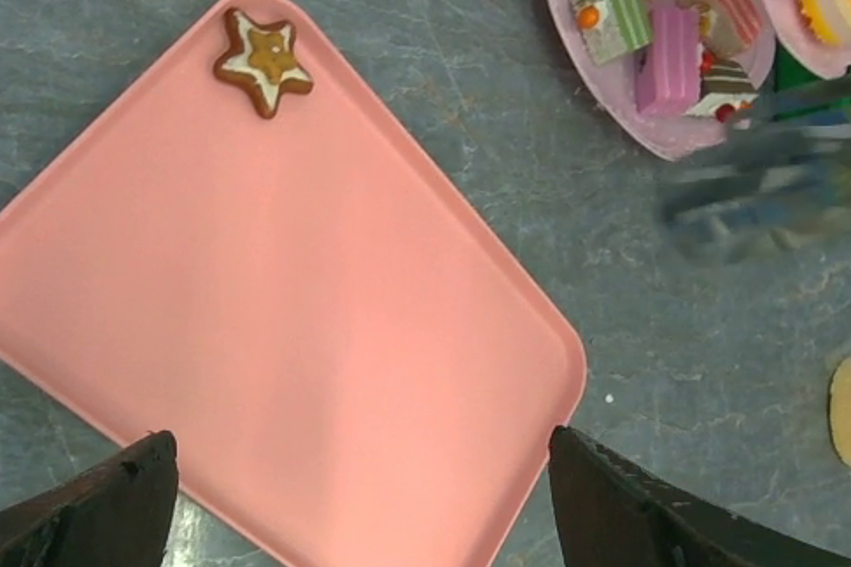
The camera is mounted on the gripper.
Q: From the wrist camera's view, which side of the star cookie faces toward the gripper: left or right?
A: Right
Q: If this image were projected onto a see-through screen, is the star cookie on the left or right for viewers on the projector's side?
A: Left
